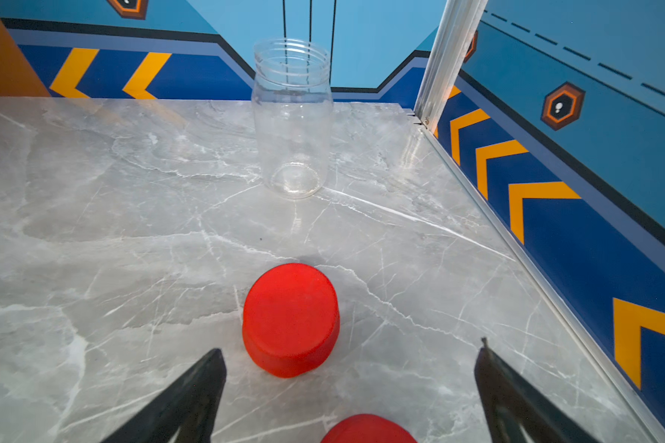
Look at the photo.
To be level with the empty open jar at 291,116, the gripper must still advance 6.6 inches.
In the plane perpendicular to the gripper's axis, the tool must move to align with the empty open jar at 291,116 by 2.1 inches to the left and 2.5 inches up.
